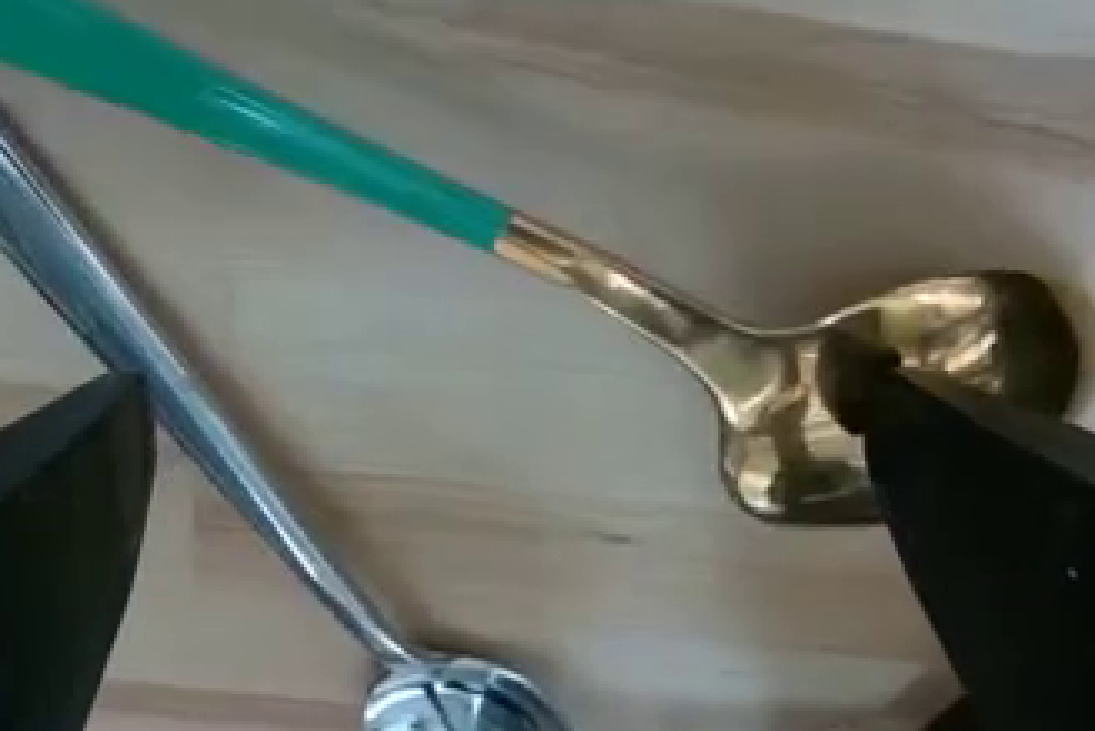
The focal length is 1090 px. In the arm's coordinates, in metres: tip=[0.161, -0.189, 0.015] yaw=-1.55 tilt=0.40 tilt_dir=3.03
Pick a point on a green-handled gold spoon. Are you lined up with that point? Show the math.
Green-handled gold spoon: at (372, 168)
Where the gripper would land: (536, 253)
Gap right in the image: about -0.019 m
Gap up in the image: about 0.013 m
Image right, in the arm's axes = (cos(yaw), sin(yaw)) = (cos(-1.55), sin(-1.55)) = (0.021, -1.000)
Image up, in the arm's axes = (-sin(yaw), cos(yaw)) = (1.000, 0.021)
Move = gap right * image right + gap up * image up = -0.019 * (0.021, -1.000) + 0.013 * (1.000, 0.021) = (0.013, 0.019) m
Target = tip + move = (0.161, -0.189) + (0.013, 0.019) = (0.174, -0.170) m
Distance to move = sqrt(0.013^2 + 0.019^2) = 0.023 m
Lined up (within 0.02 m)? 0.023 >= 0.02, so no
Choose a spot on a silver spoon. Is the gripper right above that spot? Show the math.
Silver spoon: at (198, 442)
Where the gripper would land: (536, 253)
Gap right in the image: about -0.047 m
Gap up in the image: about -0.040 m
Image right, in the arm's axes = (cos(yaw), sin(yaw)) = (cos(-1.55), sin(-1.55)) = (0.021, -1.000)
Image up, in the arm's axes = (-sin(yaw), cos(yaw)) = (1.000, 0.021)
Move = gap right * image right + gap up * image up = -0.047 * (0.021, -1.000) + (-0.040) * (1.000, 0.021) = (-0.041, 0.046) m
Target = tip + move = (0.161, -0.189) + (-0.041, 0.046) = (0.120, -0.143) m
Distance to move = sqrt((-0.041)^2 + 0.046^2) = 0.062 m
Lined up (within 0.02 m)? 0.062 >= 0.02, so no
